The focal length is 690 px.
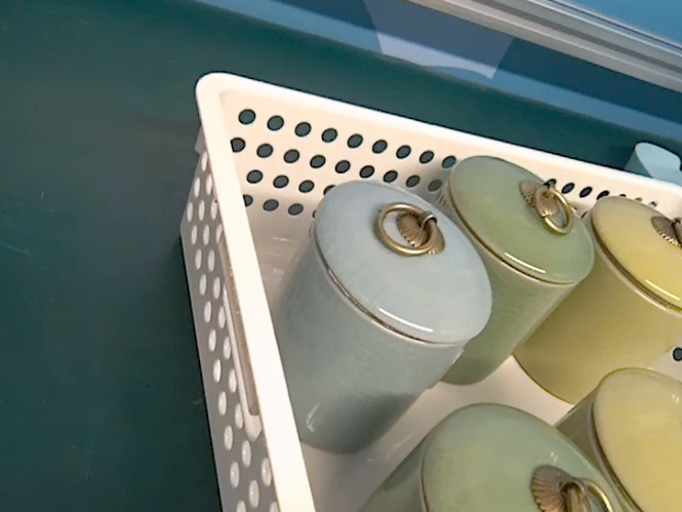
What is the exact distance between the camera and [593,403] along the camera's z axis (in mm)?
266

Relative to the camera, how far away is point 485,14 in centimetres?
54.7

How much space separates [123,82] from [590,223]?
27.0 centimetres

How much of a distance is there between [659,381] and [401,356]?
10.6 centimetres

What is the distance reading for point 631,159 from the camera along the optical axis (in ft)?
1.971

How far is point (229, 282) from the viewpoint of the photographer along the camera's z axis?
0.233 metres

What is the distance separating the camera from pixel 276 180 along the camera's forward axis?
360mm

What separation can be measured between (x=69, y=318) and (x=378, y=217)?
0.449 ft

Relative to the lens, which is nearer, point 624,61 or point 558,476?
point 558,476

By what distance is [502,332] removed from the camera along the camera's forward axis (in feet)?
1.077

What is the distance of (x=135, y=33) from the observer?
44.2 centimetres

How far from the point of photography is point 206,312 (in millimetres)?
286

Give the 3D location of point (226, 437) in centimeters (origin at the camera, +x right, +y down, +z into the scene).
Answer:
(-4.4, 6.4, 25.3)

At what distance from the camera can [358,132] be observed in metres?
0.346

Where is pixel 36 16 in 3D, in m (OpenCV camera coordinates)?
(-0.185, -0.133, 0.409)

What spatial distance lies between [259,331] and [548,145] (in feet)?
1.457

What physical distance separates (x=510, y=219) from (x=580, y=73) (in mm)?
411

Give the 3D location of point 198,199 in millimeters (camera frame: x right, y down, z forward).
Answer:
(-66, -23, 312)

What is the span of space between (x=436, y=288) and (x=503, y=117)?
373 mm
